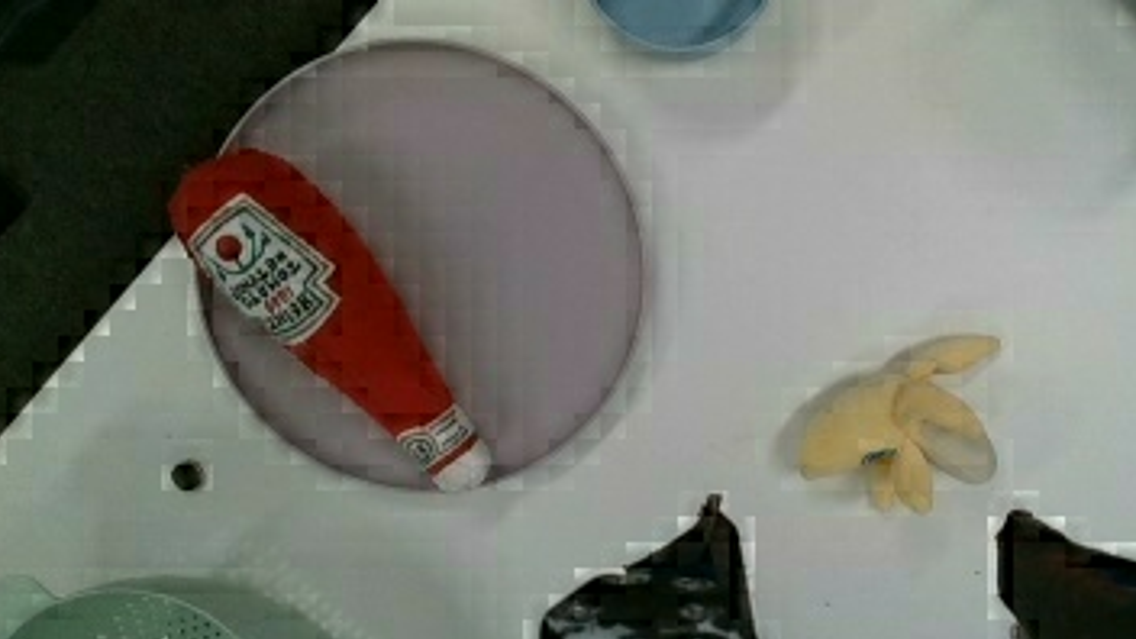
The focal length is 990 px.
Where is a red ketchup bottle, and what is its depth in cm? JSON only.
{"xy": [327, 317], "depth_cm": 48.4}
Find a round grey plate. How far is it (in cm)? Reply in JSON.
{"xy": [514, 208], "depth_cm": 54.8}
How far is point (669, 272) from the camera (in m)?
0.551
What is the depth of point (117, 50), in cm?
128.0
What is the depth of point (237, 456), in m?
0.549
